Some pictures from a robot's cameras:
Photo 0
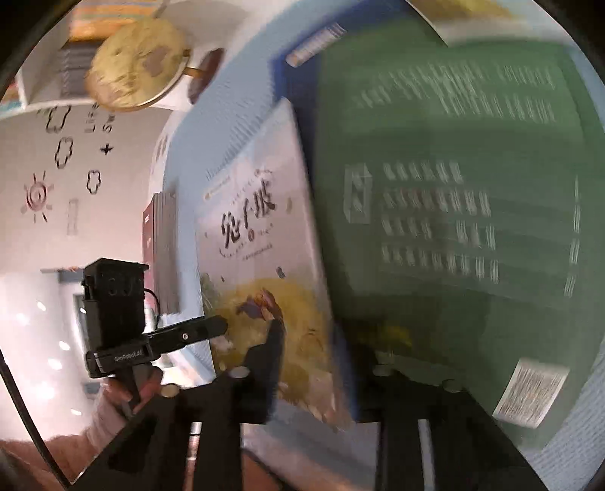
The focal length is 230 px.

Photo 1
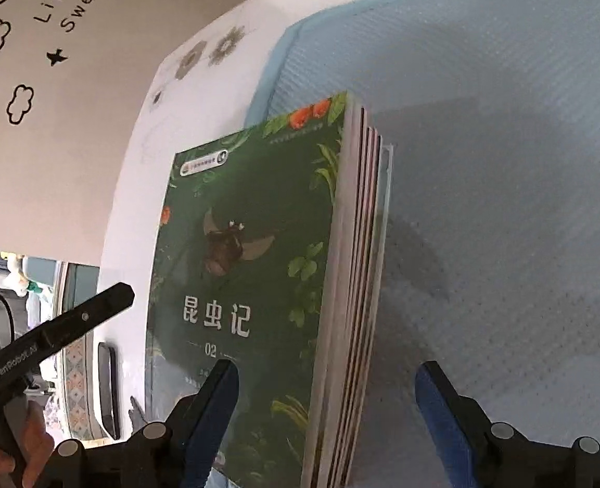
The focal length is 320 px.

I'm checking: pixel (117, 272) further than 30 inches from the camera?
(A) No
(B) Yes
A
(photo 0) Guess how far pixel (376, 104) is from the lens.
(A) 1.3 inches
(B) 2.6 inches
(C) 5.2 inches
C
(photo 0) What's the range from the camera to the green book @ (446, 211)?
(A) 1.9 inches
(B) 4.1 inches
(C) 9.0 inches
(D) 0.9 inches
B
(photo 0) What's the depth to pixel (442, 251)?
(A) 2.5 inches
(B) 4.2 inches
B
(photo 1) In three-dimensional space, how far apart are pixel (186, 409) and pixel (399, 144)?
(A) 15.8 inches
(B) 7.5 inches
B
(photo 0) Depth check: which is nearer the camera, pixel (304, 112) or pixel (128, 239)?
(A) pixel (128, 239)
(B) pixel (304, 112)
B
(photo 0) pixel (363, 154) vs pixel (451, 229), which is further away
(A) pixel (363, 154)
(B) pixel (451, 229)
A
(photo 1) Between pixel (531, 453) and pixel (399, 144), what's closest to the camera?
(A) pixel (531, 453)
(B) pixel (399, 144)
A
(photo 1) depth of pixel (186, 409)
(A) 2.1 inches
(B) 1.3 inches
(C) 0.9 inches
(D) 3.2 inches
D
